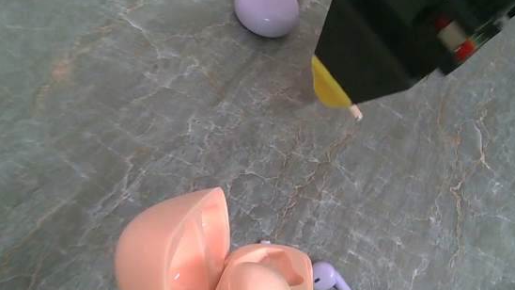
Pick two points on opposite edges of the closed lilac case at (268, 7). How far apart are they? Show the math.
Actual size ≈ 4.9 cm
Edges: (234, 7), (299, 7)
Apparent size = 299 - 234 = 65 px
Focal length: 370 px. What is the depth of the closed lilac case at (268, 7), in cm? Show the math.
Distance from the camera = focal length · actual size / apparent size = 370 · 4.9 / 65 = 27.9 cm
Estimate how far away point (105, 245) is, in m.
0.190
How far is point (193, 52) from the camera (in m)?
0.256
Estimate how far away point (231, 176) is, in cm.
22.5
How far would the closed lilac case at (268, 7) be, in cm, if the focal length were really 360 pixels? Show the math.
Distance from the camera = focal length · actual size / apparent size = 360 · 4.9 / 65 = 27.1 cm
